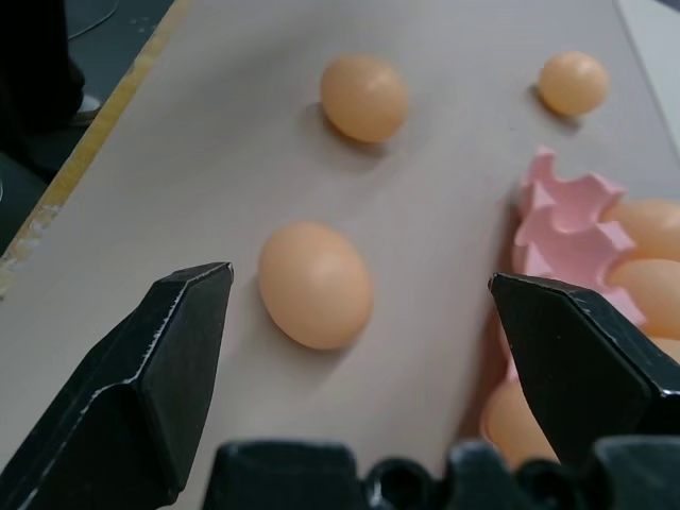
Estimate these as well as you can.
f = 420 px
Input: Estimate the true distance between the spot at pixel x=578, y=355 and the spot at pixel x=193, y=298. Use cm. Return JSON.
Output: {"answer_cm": 6.6}
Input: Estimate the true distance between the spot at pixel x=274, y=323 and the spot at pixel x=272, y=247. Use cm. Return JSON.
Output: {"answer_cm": 2.9}
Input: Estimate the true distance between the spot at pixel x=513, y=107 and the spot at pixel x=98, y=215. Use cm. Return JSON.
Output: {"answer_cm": 26.0}
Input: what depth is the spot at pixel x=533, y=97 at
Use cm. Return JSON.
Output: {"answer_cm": 29.9}
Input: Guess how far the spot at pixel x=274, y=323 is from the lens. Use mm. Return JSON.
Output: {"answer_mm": 154}
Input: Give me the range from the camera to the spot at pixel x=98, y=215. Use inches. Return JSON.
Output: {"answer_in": 6.2}
